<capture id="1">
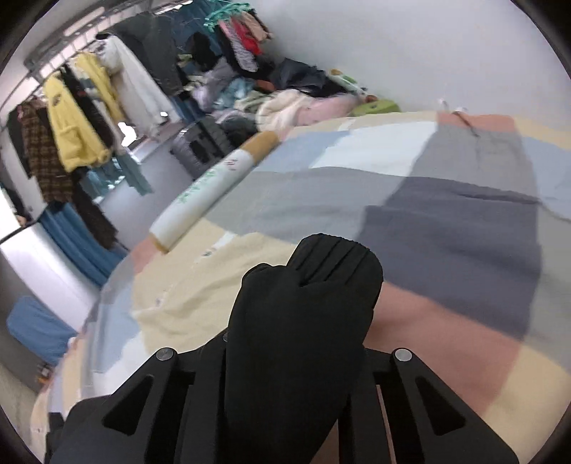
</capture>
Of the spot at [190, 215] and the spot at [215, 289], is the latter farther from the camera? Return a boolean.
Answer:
False
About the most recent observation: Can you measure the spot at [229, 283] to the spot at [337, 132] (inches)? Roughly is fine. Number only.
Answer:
15
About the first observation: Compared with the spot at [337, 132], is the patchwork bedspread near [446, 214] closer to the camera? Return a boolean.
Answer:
True
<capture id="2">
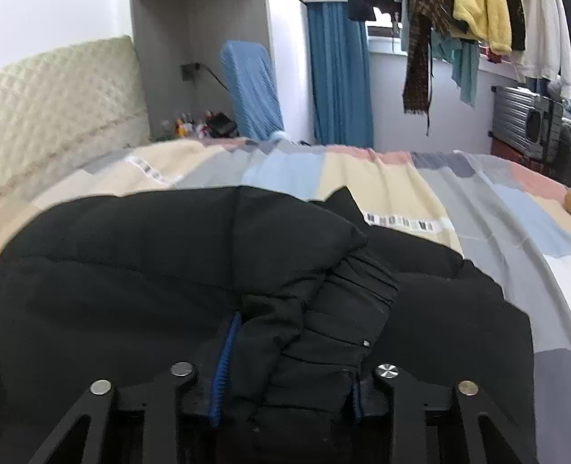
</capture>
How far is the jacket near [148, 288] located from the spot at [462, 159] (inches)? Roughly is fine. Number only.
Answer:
28
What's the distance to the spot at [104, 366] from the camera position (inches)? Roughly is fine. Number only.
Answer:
4
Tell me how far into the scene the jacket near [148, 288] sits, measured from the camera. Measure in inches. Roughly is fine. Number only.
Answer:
5
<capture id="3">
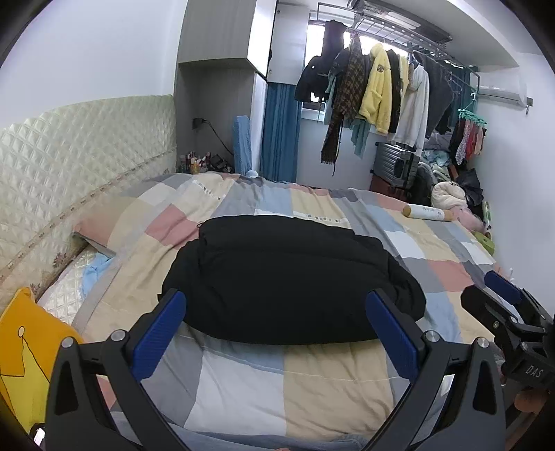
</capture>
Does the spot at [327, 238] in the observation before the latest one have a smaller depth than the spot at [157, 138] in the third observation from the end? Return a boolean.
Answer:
True
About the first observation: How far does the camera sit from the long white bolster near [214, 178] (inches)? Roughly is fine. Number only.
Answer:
19
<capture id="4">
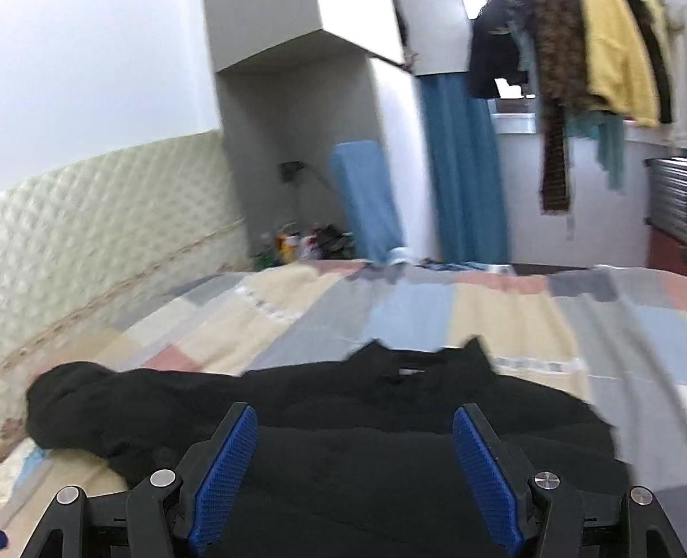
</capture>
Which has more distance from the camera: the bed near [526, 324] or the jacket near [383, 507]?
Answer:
bed
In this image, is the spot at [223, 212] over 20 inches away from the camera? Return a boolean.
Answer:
True
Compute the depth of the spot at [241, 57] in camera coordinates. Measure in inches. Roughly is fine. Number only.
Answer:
39
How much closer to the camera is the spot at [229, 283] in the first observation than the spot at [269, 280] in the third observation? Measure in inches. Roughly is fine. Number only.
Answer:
4
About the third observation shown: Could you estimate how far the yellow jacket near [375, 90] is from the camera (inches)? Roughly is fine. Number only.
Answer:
44
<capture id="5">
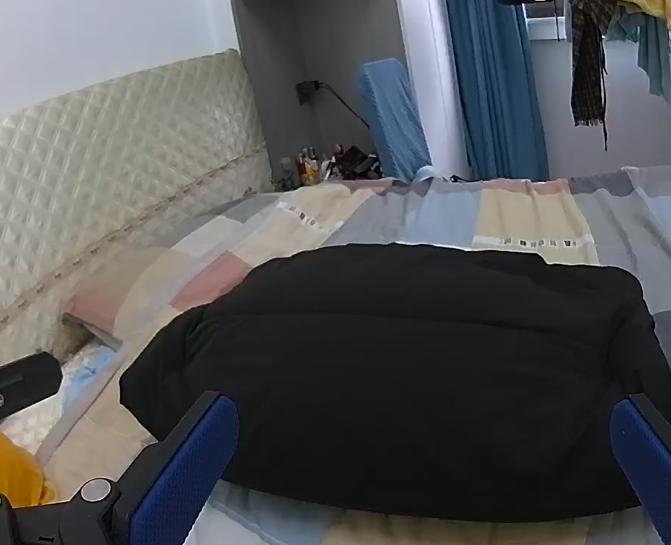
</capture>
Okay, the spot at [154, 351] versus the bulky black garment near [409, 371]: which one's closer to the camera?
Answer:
bulky black garment near [409, 371]
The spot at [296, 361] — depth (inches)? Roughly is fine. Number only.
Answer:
15
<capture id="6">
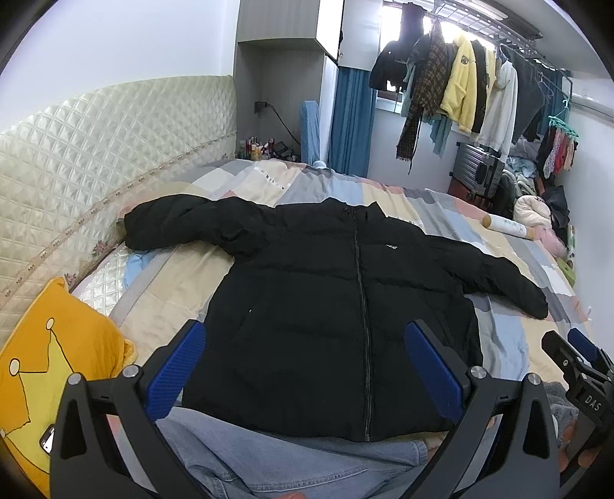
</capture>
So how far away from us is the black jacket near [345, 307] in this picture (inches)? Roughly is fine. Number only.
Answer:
17
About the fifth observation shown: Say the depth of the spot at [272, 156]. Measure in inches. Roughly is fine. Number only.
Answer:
60
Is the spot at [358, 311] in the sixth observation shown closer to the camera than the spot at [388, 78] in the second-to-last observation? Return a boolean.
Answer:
True
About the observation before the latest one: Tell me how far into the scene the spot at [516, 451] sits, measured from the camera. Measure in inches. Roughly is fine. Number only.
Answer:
11
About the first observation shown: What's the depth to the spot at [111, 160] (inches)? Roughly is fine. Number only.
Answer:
40
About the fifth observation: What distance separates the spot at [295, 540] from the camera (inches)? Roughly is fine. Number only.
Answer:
14
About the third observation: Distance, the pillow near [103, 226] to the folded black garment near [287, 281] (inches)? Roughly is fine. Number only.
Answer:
25
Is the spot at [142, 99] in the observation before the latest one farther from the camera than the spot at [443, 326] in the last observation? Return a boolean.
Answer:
True
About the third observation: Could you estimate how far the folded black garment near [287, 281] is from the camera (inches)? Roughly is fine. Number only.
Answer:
14
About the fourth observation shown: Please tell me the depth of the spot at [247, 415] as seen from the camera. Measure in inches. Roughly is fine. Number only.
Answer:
4
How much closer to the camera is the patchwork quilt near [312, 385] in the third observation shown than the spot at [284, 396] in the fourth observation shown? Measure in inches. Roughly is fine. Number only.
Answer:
4
